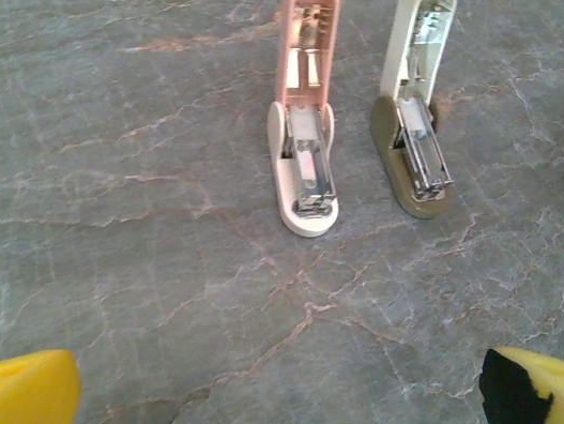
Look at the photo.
Which one is more in the foreground, pixel (136, 9) or pixel (405, 330)?
Answer: pixel (405, 330)
How much distance separates the camera from pixel (59, 245)? Measure in mm.
Answer: about 176 mm
How far is pixel (548, 80) from where the picture was taken? Measure in mm.
Answer: about 287 mm
Pixel (489, 33) or pixel (298, 123), which one's closer?
Answer: pixel (298, 123)
What is the distance between the camera and pixel (391, 223)? Measure in mm.
Answer: about 215 mm
Can you measure pixel (548, 80) to pixel (489, 33)? Measure in mm.
Answer: about 51 mm
